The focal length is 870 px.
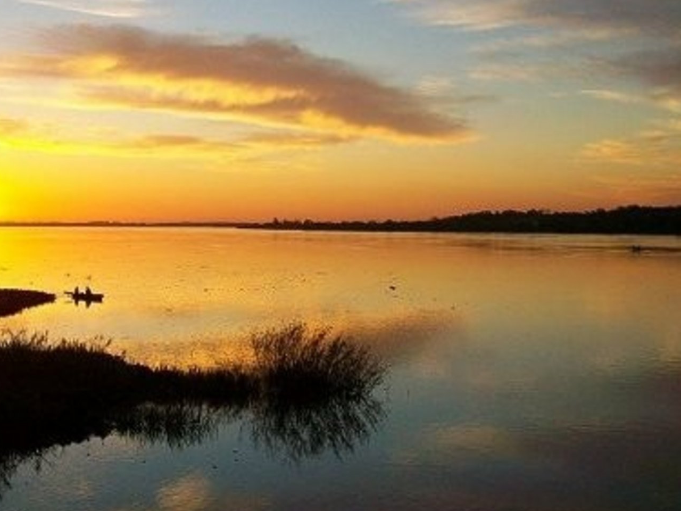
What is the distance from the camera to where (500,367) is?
135ft

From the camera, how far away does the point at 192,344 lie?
147 feet

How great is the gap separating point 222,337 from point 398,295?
33.3 metres

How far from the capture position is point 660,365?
42.8 meters

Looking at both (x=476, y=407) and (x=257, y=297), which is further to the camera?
(x=257, y=297)

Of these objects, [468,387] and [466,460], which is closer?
[466,460]

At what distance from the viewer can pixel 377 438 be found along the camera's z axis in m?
26.9

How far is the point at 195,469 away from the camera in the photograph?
22.8 metres

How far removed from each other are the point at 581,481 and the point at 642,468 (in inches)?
101

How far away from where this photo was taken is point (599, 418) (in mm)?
30287

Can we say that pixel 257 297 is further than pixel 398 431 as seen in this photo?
Yes

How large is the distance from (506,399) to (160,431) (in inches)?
552

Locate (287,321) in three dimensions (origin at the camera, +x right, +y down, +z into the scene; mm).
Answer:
(-3516, 4319, 56925)

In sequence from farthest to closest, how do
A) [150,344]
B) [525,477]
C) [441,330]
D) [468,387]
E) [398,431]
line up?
[441,330] > [150,344] > [468,387] > [398,431] > [525,477]

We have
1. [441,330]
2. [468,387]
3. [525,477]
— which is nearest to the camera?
[525,477]

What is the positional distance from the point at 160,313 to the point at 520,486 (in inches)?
1675

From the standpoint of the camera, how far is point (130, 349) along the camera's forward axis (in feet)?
141

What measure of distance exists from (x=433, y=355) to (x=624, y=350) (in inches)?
442

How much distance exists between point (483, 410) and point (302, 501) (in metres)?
12.0

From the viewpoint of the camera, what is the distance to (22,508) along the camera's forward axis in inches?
748

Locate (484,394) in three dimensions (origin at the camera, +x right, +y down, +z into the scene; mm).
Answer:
(5569, 5409, 34237)

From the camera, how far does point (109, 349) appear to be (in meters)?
42.1

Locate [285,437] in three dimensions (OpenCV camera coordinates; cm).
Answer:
(-168, 554, 2634)
